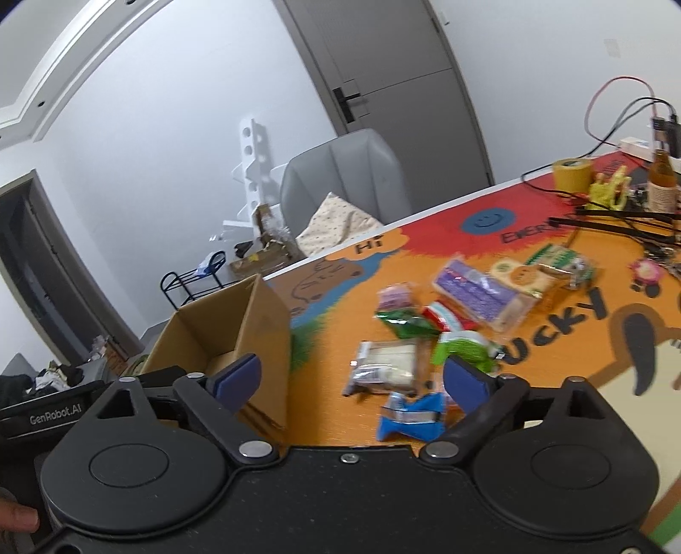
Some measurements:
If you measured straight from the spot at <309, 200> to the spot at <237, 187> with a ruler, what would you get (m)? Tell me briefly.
About 1.06 m apart.
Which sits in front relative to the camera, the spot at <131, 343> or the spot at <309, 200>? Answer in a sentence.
It's the spot at <309, 200>.
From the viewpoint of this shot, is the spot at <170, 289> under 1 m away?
Nope
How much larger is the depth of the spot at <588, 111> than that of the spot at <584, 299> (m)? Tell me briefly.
by 0.41 m
